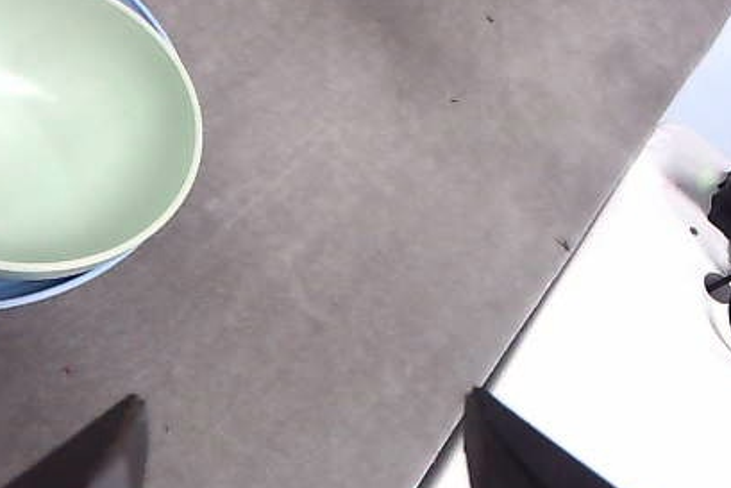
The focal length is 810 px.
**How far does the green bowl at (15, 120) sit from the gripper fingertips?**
28.9 cm

